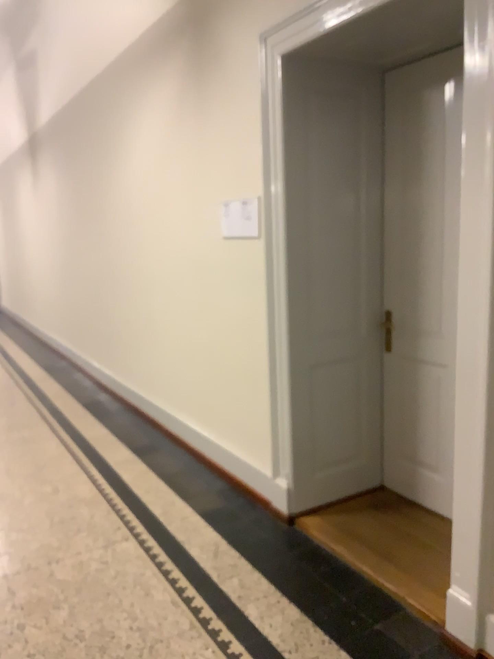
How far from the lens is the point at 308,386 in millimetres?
2906

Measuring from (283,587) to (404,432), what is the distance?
1.10 meters

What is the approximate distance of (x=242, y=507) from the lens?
315 cm

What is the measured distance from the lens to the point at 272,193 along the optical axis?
2812 millimetres

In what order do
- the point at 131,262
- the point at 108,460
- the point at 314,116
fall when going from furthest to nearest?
the point at 131,262 → the point at 108,460 → the point at 314,116

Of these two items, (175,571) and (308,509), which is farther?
(308,509)

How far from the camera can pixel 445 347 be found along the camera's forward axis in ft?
9.00

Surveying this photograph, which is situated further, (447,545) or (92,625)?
(447,545)

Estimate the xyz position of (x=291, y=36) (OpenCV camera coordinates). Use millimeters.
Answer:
(201, -1284, 2502)

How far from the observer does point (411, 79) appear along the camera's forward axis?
9.10 ft

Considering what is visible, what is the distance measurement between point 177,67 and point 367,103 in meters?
1.40

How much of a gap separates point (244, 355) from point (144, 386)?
6.20 feet

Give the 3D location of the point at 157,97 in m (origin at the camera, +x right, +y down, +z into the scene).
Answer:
(-0.64, -1.61, 4.01)

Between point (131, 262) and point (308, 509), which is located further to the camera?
point (131, 262)

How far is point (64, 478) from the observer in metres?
3.63

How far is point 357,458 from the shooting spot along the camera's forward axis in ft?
10.5

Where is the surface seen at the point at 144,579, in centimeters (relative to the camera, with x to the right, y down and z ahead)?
(-46, 117, 255)

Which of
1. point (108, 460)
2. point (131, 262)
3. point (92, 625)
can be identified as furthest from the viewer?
point (131, 262)

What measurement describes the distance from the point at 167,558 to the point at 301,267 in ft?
5.13

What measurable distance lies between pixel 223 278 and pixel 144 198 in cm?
146

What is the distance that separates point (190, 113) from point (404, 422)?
2.31 m

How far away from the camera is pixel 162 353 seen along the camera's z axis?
443cm

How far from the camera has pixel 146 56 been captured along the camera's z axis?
4.09 m
